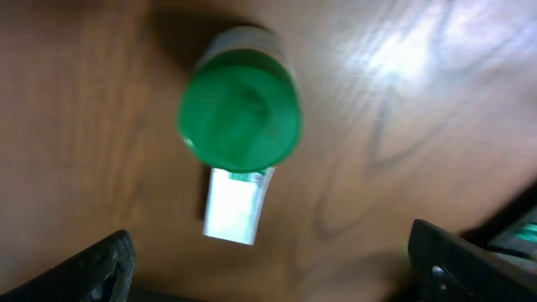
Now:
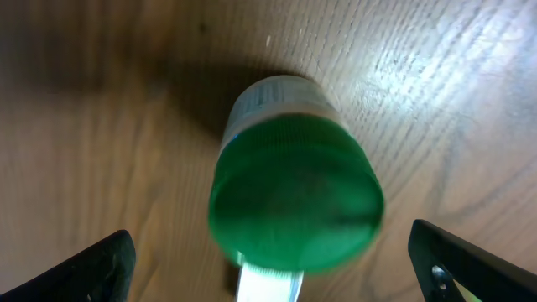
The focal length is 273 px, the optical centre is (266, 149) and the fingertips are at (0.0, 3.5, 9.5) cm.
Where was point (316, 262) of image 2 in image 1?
[258, 164]
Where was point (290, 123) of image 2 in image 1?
[241, 54]
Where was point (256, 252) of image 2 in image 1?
[211, 150]
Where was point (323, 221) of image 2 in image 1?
[258, 126]
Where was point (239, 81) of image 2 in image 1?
[213, 31]
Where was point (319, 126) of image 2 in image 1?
[263, 59]
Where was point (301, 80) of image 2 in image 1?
[263, 32]
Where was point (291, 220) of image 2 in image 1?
[236, 124]
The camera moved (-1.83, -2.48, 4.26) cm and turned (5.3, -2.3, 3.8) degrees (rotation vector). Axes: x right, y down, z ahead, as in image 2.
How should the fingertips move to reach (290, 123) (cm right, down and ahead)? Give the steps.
Match in image 1: (241, 54)
Lens distortion: small
Without the rotation = (241, 54) rotated by (-5.3, 2.3, -3.8) degrees = (247, 83)
Disparity in x = 247 − 290 = -43 px
Pixels from centre = 247 − 266 = -19 px
Depth = (focal length × move right − pixels from centre × move ahead) ÷ disparity = (273 × (-1.83) − (-19) × 4.26) ÷ (-43) = (-499.59 − (-80.94)) ÷ (-43) = -418.65 ÷ (-43) = 9.7 cm
Right of the camera = (x − centre x) × depth ÷ focal length = (290 − 266) × 9.7 ÷ 273 = 0.9 cm
Down from the camera = (y − centre y) × depth ÷ focal length = (123 − 149) × 9.7 ÷ 273 = -0.9 cm
From the fingertips = (right, down, depth) − fingertips = (0.9, -0.9, 9.7) − (0.0, 3.5, 9.5) = (0.9, -4.4, 0.2) cm
Between the fingers? no
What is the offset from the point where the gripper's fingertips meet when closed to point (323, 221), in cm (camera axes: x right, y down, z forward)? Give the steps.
Match in image 1: (258, 126)
Lens distortion: small
Without the rotation = (258, 126) rotated by (-5.3, 2.3, -3.8) degrees = (268, 152)
Disparity in y = 152 − 221 = -69 px
Pixels from centre = 152 − 149 = 3 px
Depth = (focal length × move down − pixels from centre × move ahead) ÷ disparity = (273 × (-2.48) − 3 × 4.26) ÷ (-69) = (-677.04 − 12.78) ÷ (-69) = -689.82 ÷ (-69) = 10.0 cm
Right of the camera = (x − centre x) × depth ÷ focal length = (323 − 266) × 10.0 ÷ 273 = 2.1 cm
Down from the camera = (y − centre y) × depth ÷ focal length = (221 − 149) × 10.0 ÷ 273 = 2.6 cm
From the fingertips = (right, down, depth) − fingertips = (2.1, 2.6, 10.0) − (0.0, 3.5, 9.5) = (2.1, -0.9, 0.5) cm
Between the fingers? maybe
